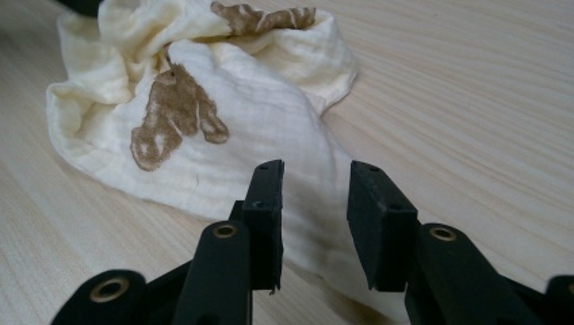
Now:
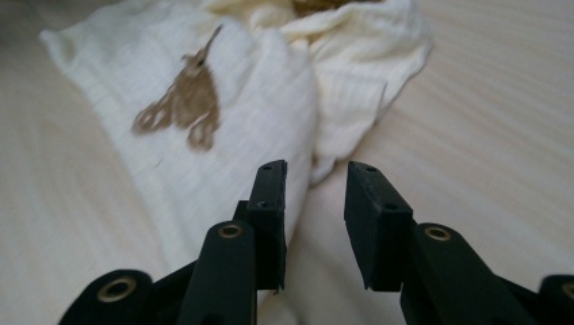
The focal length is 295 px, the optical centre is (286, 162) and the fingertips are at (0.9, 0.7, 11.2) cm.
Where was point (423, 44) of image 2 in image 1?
[346, 72]
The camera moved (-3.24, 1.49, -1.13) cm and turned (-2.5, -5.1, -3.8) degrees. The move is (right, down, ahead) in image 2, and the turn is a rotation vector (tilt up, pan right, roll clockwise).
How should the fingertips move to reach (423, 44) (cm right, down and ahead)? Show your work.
Same point in image 1: (346, 72)
Lens distortion: small
Without the rotation = (346, 72) rotated by (2.5, 5.1, 3.8) degrees = (382, 61)
Shift in x = 382 - 423 = -41 px
Pixels from centre = 382 - 286 = 96 px
Depth = (focal length * move right - pixels from centre * move ahead) / shift = (295 * (-3.24) - 96 * (-1.13)) / (-41) = (-955.8 - (-108.48)) / (-41) = -847.32 / (-41) = 20.7 cm
Right of the camera = (x - centre x) * depth / focal length = (423 - 286) * 20.7 / 295 = 9.6 cm
Down from the camera = (y - centre y) * depth / focal length = (44 - 162) * 20.7 / 295 = -8.3 cm
From the fingertips = (right, down, depth) - fingertips = (9.6, -8.3, 20.7) - (0.9, 0.7, 11.2) = (8.7, -9.0, 9.5) cm
Is that point where the fingertips would close? no
